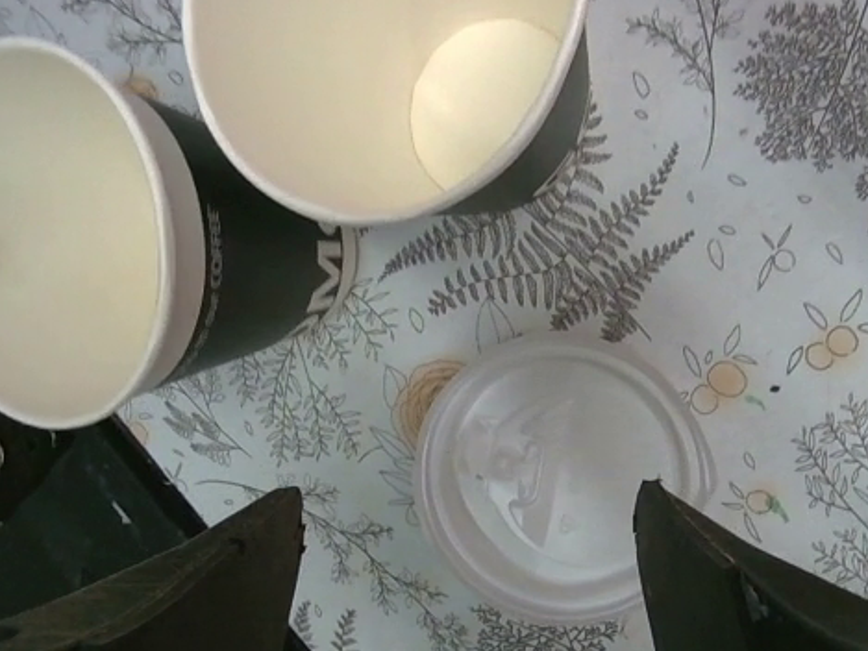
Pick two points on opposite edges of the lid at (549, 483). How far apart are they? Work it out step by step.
Physical span ~ 9.1 cm
Opposite edges: (480, 591), (632, 355)
Span in the image = sqrt((632 - 480)**2 + (591 - 355)**2) = 281 px
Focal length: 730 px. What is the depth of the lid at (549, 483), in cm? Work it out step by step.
Depth = focal length * physical span / span in the image = 730 * 9.1 / 281 = 23.6 cm
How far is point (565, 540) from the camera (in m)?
0.242
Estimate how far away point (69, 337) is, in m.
0.193
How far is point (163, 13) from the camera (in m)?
0.273
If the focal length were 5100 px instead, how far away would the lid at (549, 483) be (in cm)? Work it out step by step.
Depth = focal length * physical span / span in the image = 5100 * 9.1 / 281 = 165.2 cm
